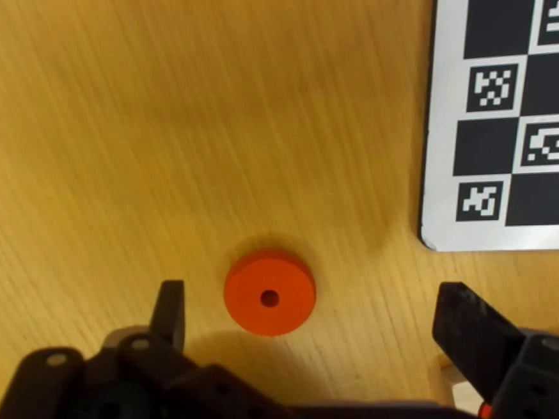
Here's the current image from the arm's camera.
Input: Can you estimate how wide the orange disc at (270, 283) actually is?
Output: 0.036 metres
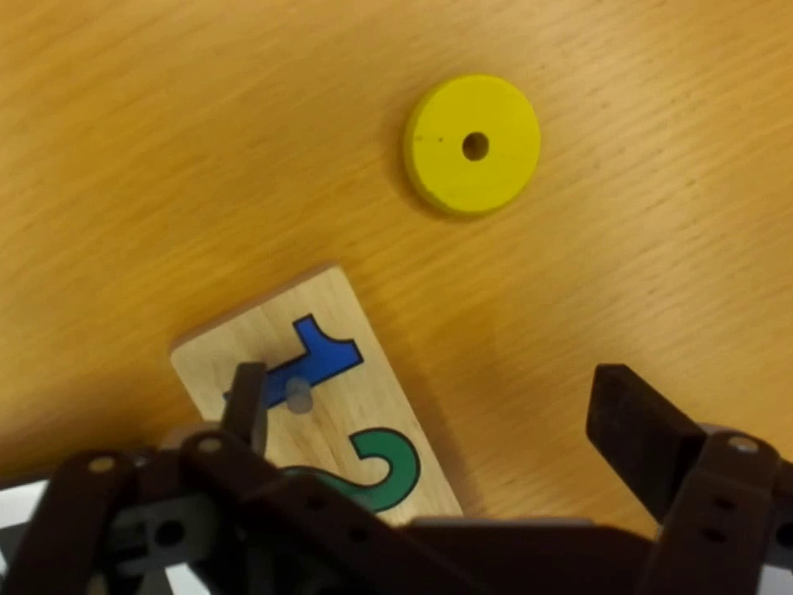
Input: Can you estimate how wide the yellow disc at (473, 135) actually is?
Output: 0.037 metres
